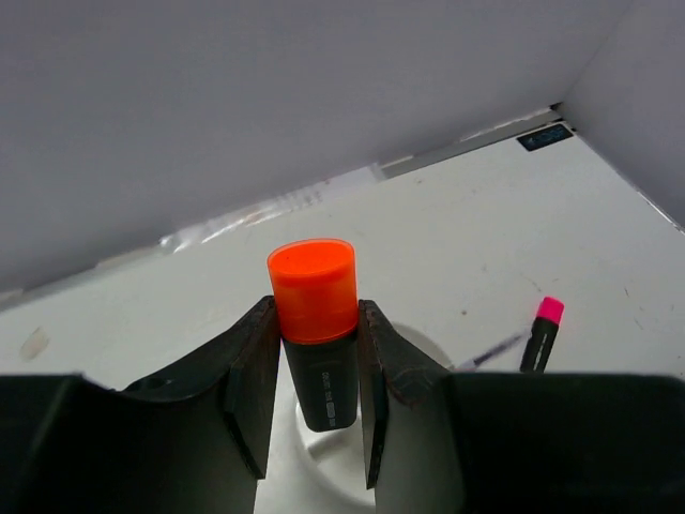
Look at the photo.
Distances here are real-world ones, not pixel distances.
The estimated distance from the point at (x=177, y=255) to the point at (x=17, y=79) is 23.6 cm.
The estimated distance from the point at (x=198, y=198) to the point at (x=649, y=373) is 57.4 cm.
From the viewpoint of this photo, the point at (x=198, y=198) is 50.4 cm away.
